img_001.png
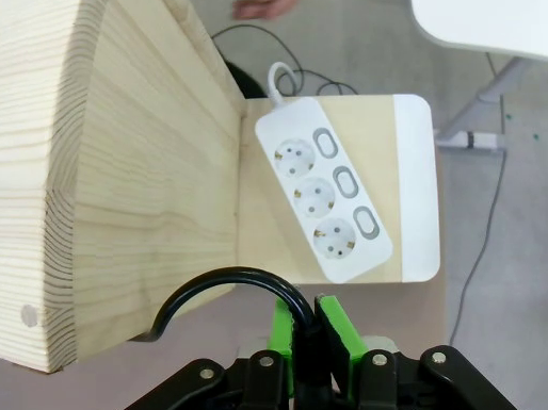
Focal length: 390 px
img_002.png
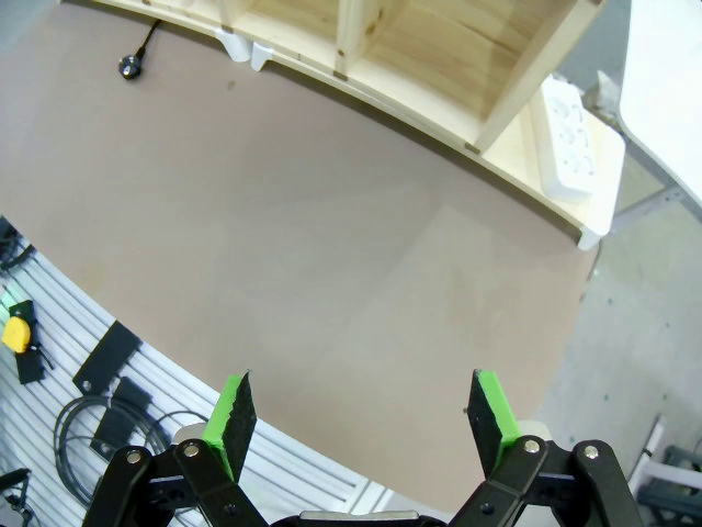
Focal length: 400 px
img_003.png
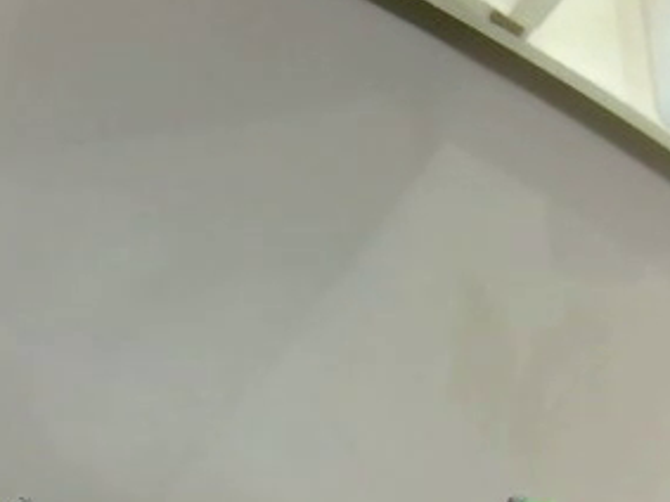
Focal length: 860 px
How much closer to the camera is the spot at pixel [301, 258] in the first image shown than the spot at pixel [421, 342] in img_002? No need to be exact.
92 millimetres
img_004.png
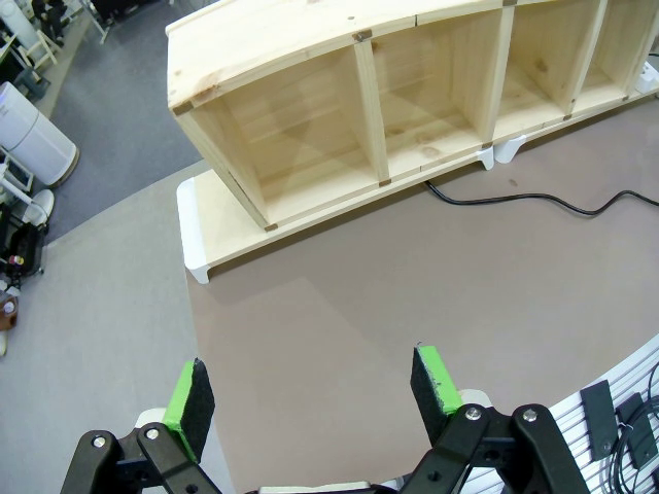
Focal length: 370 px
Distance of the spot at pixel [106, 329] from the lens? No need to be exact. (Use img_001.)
approximately 147 millimetres
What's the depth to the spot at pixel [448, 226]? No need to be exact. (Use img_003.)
approximately 512 millimetres
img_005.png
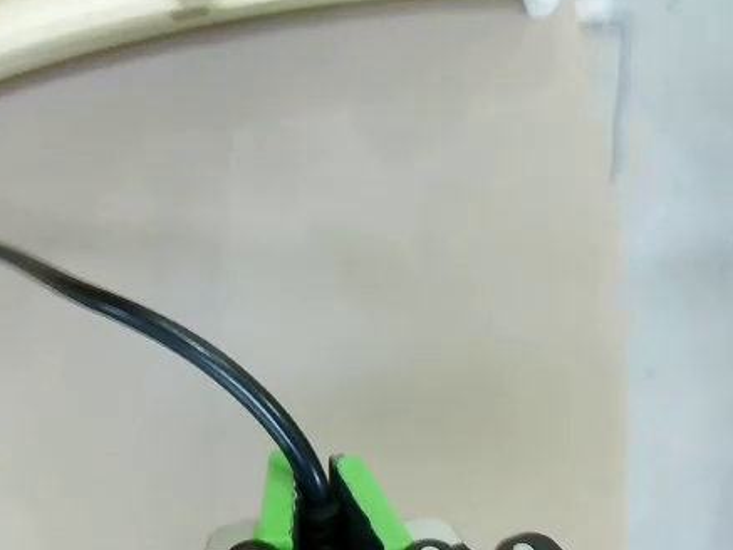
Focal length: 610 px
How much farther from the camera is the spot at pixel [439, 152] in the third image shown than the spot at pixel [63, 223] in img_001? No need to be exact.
404 millimetres
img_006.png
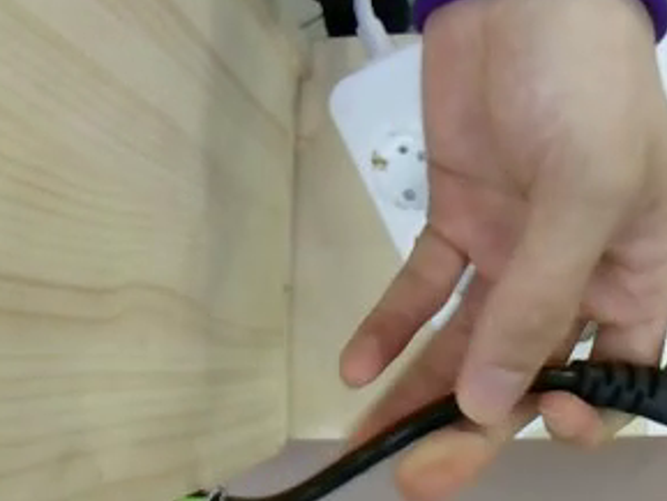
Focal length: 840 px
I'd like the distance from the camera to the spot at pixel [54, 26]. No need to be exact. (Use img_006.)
approximately 164 millimetres
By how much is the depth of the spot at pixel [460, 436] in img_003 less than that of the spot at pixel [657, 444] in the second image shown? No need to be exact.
861 millimetres
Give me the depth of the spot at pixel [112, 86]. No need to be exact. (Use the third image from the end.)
approximately 2485 millimetres
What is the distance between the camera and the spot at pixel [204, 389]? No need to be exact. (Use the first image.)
approximately 94 millimetres
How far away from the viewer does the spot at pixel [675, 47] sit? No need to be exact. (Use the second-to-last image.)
approximately 1278 millimetres
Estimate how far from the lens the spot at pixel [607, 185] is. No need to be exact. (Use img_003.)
approximately 540 millimetres
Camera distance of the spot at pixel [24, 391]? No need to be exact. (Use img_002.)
approximately 531 millimetres
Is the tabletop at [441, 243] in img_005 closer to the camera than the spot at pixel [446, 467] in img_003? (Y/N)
Y
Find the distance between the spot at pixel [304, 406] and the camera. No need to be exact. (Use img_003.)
approximately 470 millimetres
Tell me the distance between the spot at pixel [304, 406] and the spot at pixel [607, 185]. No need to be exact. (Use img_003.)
approximately 243 millimetres
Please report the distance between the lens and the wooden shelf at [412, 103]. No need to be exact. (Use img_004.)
approximately 611 millimetres
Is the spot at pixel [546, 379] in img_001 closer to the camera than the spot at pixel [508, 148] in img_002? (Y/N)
N
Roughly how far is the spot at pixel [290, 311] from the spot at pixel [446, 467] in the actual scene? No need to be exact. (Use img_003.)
approximately 126 millimetres
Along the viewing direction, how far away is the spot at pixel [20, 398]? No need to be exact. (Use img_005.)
approximately 363 millimetres
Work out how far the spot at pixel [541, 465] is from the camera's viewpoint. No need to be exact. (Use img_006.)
approximately 416 millimetres
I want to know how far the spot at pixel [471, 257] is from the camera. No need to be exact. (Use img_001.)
approximately 1225 millimetres
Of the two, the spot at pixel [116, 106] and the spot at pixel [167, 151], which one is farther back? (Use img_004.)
the spot at pixel [116, 106]
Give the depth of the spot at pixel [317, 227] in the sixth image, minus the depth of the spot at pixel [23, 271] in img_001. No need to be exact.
293 millimetres
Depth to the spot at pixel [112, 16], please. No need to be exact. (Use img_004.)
approximately 3068 millimetres
